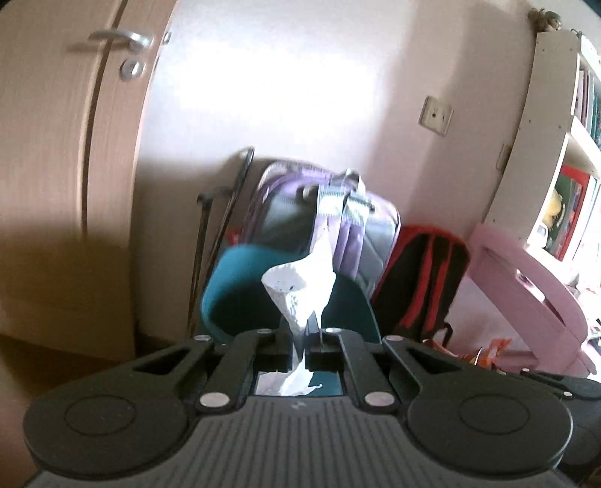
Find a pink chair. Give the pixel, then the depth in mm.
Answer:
(526, 293), 502 mm

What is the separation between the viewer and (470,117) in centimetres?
60.1

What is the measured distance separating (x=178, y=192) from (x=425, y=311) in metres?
0.745

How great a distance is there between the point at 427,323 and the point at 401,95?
619 mm

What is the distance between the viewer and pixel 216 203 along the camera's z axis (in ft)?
2.194

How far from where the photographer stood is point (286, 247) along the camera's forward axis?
52.1 cm

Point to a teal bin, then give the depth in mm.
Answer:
(229,285), 446 mm

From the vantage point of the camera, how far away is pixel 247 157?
2.106ft

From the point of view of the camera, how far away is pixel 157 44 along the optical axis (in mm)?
419

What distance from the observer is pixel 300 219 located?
1.651ft

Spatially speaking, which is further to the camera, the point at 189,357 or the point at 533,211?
the point at 533,211

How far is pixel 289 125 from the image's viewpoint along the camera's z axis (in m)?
0.621

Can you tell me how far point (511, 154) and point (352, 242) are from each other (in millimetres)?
617

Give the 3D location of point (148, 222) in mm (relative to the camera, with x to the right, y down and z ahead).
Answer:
(-410, -73, 704)

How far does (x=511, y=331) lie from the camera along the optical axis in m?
0.973

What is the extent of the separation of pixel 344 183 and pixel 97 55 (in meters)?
0.617

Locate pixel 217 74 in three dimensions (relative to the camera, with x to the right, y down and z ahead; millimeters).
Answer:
(-187, -413, 553)

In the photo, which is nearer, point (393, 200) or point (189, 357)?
point (189, 357)

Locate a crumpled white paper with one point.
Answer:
[299, 291]

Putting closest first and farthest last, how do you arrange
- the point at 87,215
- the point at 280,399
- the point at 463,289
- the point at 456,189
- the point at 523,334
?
the point at 280,399
the point at 523,334
the point at 87,215
the point at 456,189
the point at 463,289
